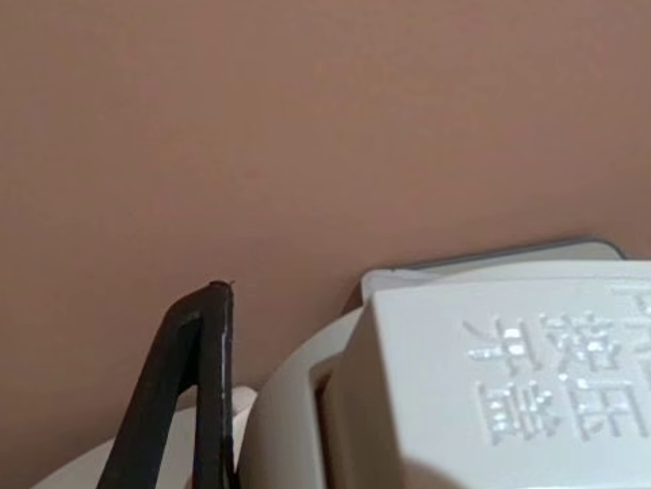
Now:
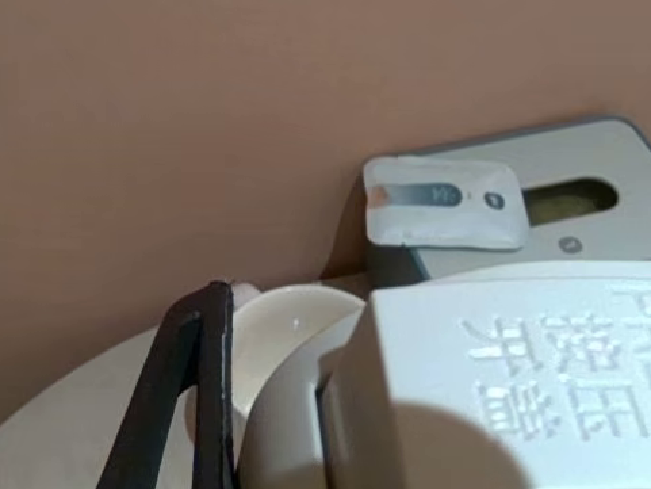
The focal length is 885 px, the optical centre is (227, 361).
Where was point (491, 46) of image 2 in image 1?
[484, 173]
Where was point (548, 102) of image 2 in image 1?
[536, 223]
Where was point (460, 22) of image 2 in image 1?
[456, 151]
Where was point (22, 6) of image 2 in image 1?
[48, 128]
